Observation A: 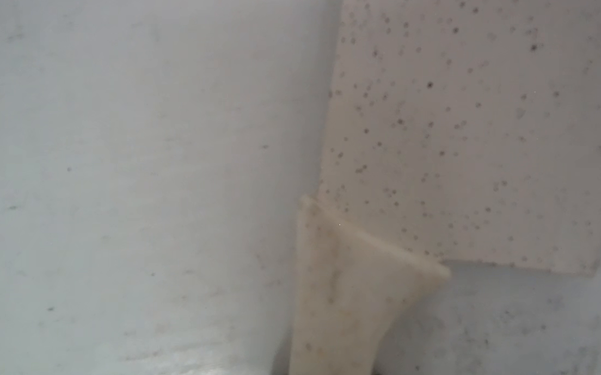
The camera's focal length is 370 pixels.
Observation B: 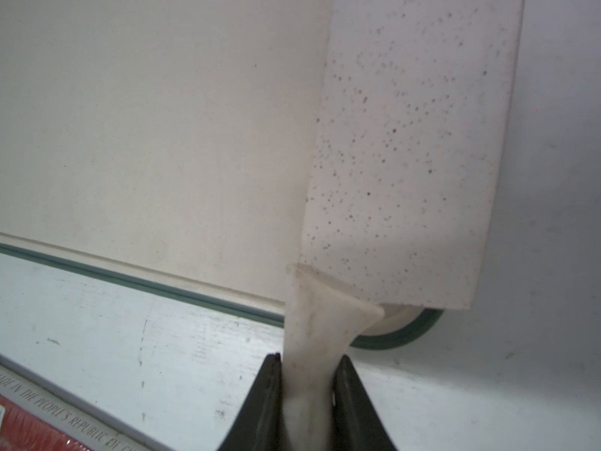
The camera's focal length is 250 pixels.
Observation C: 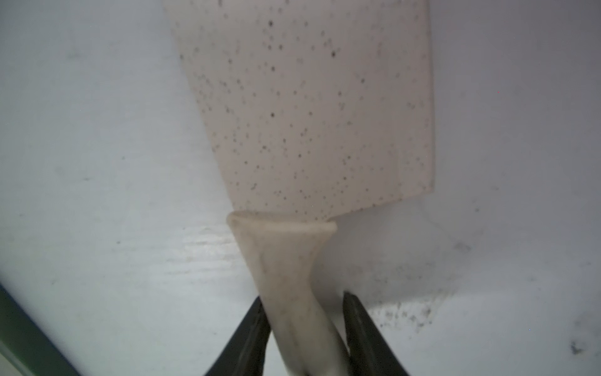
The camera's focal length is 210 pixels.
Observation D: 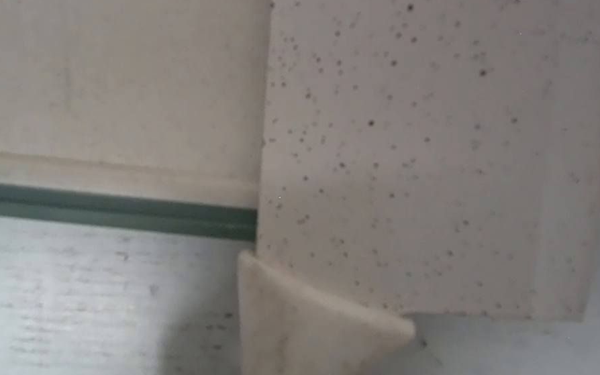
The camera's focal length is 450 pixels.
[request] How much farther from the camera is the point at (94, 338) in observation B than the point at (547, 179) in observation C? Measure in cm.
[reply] 9.1 centimeters
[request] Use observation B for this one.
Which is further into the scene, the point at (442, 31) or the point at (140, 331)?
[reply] the point at (140, 331)
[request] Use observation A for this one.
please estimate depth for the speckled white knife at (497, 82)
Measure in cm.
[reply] approx. 7.6 centimeters
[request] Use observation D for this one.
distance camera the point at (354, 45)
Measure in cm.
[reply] approx. 8.5 centimeters
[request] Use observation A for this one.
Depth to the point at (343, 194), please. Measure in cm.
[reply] approx. 7.9 centimeters
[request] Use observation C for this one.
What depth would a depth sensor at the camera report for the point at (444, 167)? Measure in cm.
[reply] approx. 6.8 centimeters
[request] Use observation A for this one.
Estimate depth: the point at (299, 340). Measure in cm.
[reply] approx. 8.0 centimeters
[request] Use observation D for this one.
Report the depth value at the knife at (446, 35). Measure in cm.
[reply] approx. 8.6 centimeters
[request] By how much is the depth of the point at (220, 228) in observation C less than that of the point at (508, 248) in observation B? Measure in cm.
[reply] 3.8 centimeters
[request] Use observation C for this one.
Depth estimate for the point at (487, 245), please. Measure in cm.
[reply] approx. 7.8 centimeters
